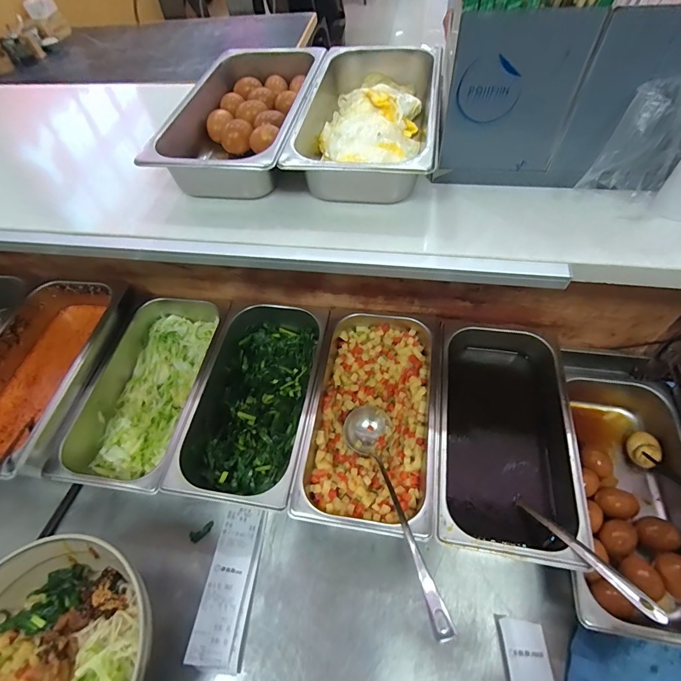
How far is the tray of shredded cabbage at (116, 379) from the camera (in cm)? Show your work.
Opposite edges: (175, 298), (97, 487)
Physical span: about 33.3 cm
Apparent span = sqrt((175 - 97)^2 + (487 - 298)^2) = 204 px
Focal length: about 380 px
Distance = focal length * physical span / apparent span = 380 * 33.3 / 204 = 62.0 cm
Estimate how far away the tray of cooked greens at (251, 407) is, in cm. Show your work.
Opposite edges: (266, 305), (222, 500)
Physical span: about 31.8 cm
Apparent span = sqrt((266 - 222)^2 + (500 - 305)^2) = 200 px
Distance = focal length * physical span / apparent span = 380 * 31.8 / 200 = 60.4 cm
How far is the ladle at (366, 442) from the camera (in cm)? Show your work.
Opposite edges: (364, 404), (439, 641)
Physical span: about 31.3 cm
Apparent span = sqrt((439 - 364)^2 + (641 - 404)^2) = 249 px
Distance = focal length * physical span / apparent span = 380 * 31.3 / 249 = 47.8 cm
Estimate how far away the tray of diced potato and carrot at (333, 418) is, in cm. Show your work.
Opposite edges: (390, 316), (358, 530)
Physical span: about 32.6 cm
Apparent span = sqrt((390 - 358)^2 + (530 - 316)^2) = 216 px
Distance = focal length * physical span / apparent span = 380 * 32.6 / 216 = 57.4 cm
